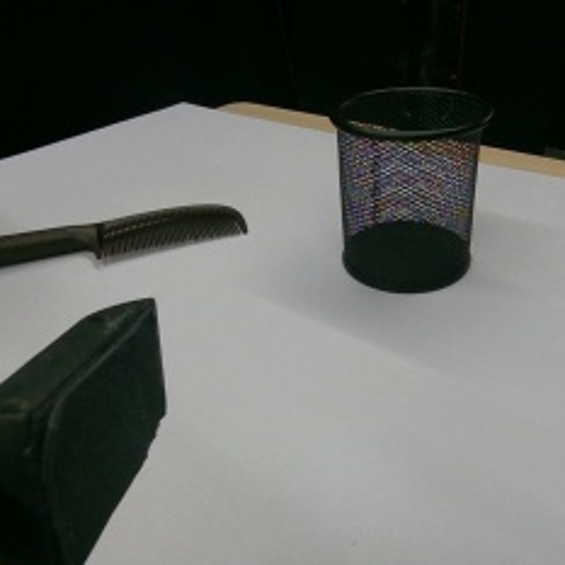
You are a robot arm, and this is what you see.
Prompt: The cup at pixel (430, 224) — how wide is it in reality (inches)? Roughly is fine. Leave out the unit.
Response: 3

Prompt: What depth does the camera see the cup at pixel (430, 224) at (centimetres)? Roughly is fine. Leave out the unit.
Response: 29

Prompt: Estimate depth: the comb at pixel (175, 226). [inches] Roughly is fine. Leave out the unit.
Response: 15

